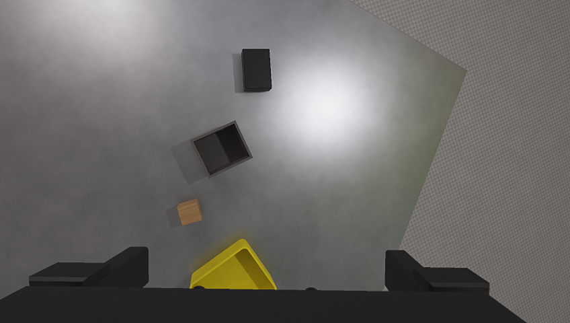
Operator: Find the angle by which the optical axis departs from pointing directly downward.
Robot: Approx. 14 deg.
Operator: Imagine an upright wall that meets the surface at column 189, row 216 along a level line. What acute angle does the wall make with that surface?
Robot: Approx. 90 deg.
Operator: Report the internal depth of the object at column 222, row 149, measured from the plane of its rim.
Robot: Approx. 4.6cm.
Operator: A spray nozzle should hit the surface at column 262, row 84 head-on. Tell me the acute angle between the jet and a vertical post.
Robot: Approx. 1 deg.
